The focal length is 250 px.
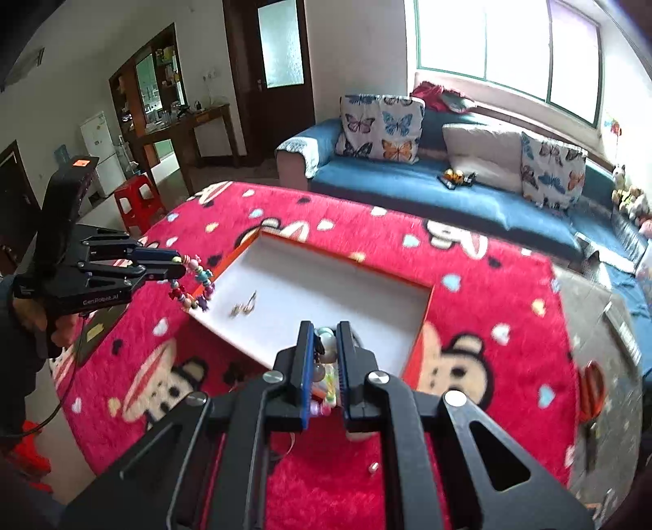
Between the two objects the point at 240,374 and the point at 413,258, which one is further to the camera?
the point at 413,258

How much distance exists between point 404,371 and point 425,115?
1.723m

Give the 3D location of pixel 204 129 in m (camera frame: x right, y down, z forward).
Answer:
(-1.443, -1.616, 2.378)

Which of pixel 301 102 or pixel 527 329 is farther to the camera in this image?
pixel 301 102

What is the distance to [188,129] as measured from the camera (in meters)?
1.822

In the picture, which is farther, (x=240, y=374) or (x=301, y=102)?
(x=301, y=102)

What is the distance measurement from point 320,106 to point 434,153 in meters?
1.017

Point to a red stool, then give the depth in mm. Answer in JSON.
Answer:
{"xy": [139, 200], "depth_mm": 1684}

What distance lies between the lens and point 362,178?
133.0 centimetres

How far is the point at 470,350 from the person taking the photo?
0.876 ft

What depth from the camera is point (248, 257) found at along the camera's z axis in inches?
16.10

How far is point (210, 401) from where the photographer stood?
0.062 meters

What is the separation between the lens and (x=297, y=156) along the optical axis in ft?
4.163

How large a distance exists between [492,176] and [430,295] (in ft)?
4.702

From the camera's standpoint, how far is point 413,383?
253 millimetres

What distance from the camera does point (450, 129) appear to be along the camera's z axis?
4.304 feet

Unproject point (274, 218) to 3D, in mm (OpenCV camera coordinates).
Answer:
(-108, -98, 500)

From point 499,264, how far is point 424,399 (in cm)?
40.5
